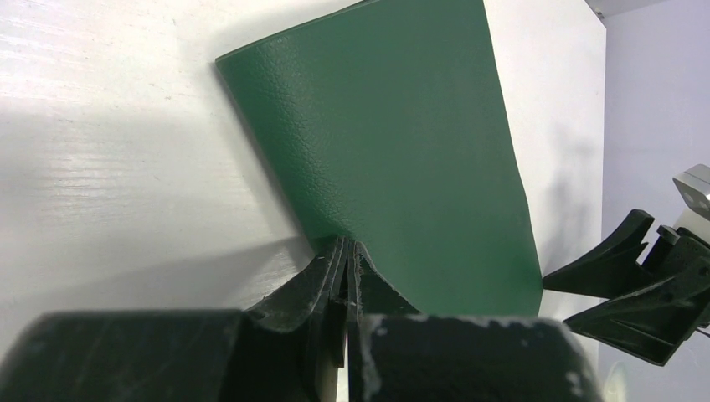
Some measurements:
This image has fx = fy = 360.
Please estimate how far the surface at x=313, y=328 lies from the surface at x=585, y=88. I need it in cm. Looks like 55.8 cm.
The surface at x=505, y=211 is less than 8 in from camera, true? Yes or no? no
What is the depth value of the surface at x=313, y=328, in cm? Approximately 6.6 cm.
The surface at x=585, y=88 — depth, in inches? It's roughly 19.3 in from the lens.
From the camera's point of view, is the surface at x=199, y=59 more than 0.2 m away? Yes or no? no
